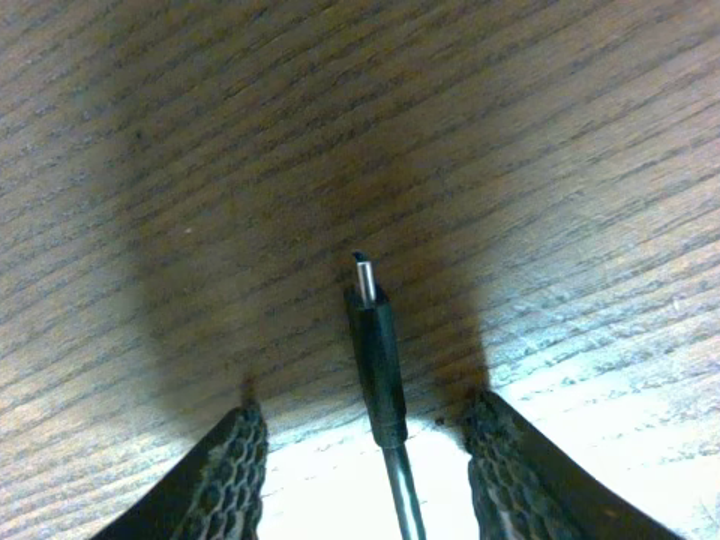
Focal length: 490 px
**Question:** Compute the norm of the vector from the surface at (132,272) to the surface at (587,386). No need to be exact.
**Answer:** 9 cm

**Question:** Estimate, in the real 3D scene, the distance from the surface at (611,455) to the surface at (143,149). No need to be exact.
**Answer:** 11 cm

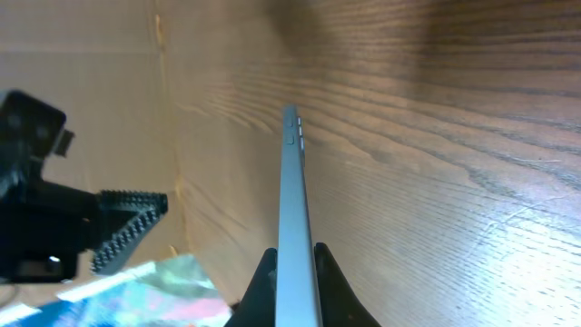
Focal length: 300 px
**Question:** Compute the norm of the vector from the surface at (149,255) to the surface at (309,202). No need to be exact.
**Answer:** 69 cm

**Question:** Estimate, in the real 3D scene, the distance from the surface at (408,74) to the surface at (92,290). No need to be exact.
**Answer:** 91 cm

